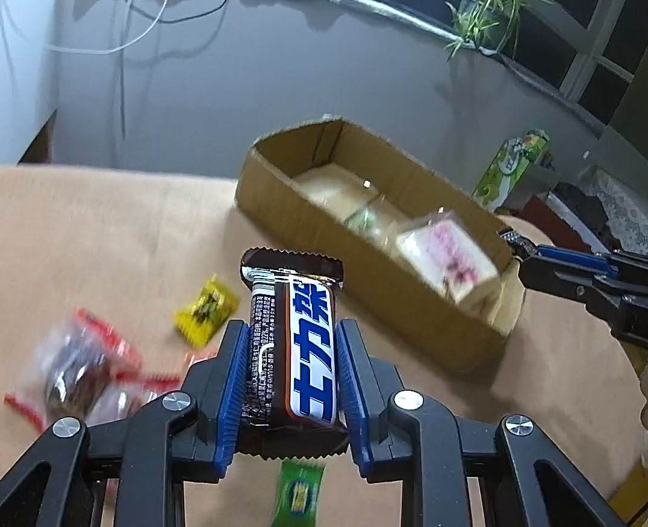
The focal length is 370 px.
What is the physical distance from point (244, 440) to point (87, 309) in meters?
0.17

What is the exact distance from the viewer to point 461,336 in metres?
0.25

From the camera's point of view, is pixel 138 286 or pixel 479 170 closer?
pixel 138 286

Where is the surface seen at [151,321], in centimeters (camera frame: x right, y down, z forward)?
(-11.2, 3.9, 22.2)

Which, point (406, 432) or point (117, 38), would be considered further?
point (117, 38)

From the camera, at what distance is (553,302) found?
1.349ft

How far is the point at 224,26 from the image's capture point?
0.55m

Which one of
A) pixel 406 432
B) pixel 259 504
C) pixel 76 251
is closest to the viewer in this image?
pixel 406 432

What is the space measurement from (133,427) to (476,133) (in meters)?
1.00

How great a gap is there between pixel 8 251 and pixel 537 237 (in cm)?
64.4

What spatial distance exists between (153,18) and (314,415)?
26.93 inches

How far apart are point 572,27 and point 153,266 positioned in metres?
2.28

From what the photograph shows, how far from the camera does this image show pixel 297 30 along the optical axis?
0.59 m

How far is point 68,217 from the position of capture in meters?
0.25

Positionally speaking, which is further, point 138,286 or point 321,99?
point 321,99

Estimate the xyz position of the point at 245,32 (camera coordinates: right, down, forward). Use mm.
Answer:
(-138, -421, 573)

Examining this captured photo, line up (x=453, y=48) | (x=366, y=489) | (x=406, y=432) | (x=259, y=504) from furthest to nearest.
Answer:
1. (x=453, y=48)
2. (x=366, y=489)
3. (x=259, y=504)
4. (x=406, y=432)

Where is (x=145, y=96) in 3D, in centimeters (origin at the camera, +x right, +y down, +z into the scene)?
(-34.4, -32.2, 60.5)

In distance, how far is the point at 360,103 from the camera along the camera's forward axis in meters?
0.74

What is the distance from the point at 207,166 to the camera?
0.76m

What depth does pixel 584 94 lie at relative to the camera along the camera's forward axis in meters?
1.69

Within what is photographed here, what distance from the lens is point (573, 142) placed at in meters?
0.99

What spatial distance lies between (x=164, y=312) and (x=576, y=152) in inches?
52.36
